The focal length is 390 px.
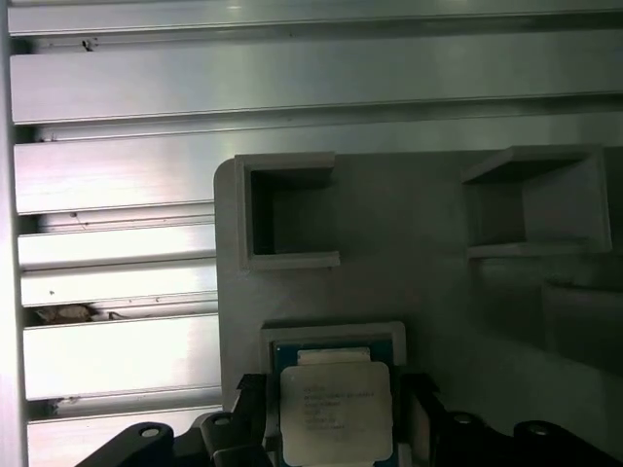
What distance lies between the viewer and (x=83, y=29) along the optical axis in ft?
0.56

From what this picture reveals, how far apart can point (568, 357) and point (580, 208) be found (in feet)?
0.22

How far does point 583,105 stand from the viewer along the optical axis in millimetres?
181

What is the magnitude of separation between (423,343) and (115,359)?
13.3 centimetres

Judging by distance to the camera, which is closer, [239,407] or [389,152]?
[239,407]

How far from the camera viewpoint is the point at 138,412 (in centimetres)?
16.4

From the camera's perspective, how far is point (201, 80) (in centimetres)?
17.1

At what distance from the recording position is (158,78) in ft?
0.56

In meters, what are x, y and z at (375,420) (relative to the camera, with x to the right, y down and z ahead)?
(0.024, 0.070, 0.146)

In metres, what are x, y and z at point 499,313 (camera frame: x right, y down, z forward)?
(0.082, 0.033, 0.167)

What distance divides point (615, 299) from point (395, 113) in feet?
0.37

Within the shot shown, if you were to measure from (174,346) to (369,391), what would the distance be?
84 mm

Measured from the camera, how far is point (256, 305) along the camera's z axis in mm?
162

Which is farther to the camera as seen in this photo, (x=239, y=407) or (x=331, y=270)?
(x=331, y=270)

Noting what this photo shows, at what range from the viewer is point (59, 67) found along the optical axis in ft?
0.55

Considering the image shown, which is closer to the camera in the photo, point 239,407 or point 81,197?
point 239,407

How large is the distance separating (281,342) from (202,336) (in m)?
0.04

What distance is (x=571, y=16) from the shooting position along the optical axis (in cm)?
18.2

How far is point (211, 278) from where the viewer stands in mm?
168

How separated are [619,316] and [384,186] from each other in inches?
3.80

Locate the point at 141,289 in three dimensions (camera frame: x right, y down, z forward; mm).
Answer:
(-74, 22, 167)
